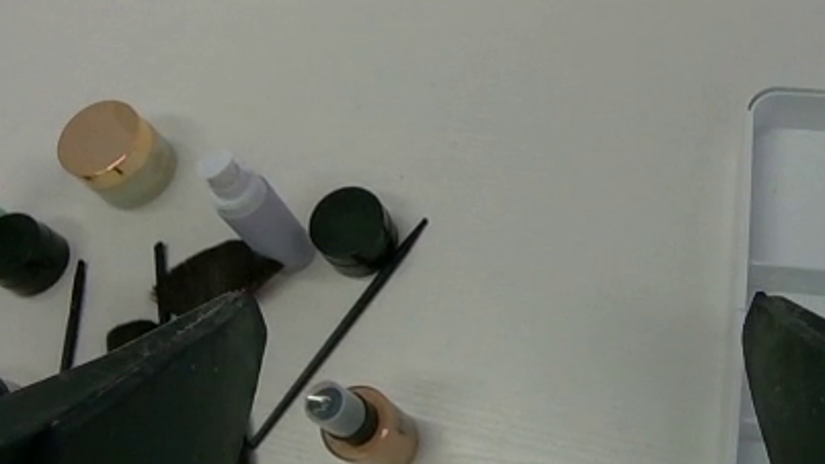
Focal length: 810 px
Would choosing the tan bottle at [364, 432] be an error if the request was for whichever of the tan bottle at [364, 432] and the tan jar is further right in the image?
No.
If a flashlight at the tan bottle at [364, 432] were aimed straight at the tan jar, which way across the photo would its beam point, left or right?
Left.
